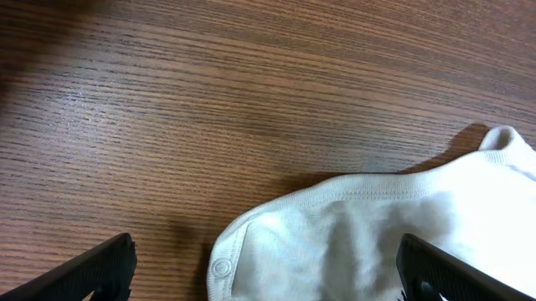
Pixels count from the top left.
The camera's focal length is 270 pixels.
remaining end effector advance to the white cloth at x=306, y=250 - 33 millimetres
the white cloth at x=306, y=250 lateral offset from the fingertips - 20 millimetres right
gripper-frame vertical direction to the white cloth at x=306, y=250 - down
